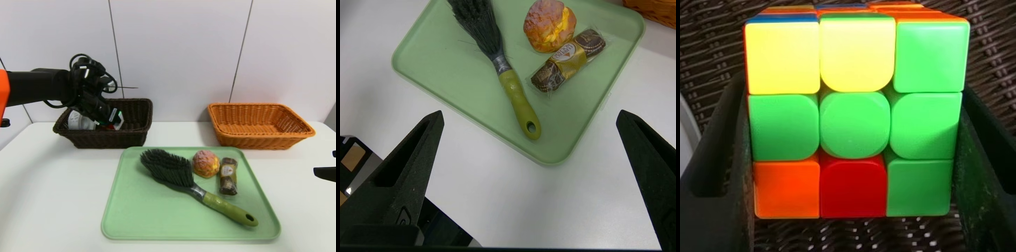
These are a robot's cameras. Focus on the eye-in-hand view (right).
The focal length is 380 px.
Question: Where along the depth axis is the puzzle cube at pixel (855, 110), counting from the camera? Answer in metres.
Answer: 0.106

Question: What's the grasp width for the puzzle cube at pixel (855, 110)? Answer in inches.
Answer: 0.8

